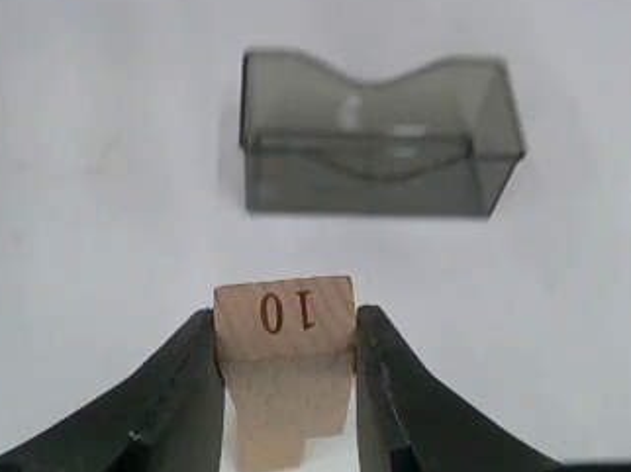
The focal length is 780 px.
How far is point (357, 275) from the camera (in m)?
0.451
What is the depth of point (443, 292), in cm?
44.8
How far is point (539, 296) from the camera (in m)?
0.451
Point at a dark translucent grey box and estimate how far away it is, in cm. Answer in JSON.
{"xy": [426, 141], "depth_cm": 51.4}
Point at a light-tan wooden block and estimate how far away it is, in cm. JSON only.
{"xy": [283, 330], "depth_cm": 13.3}
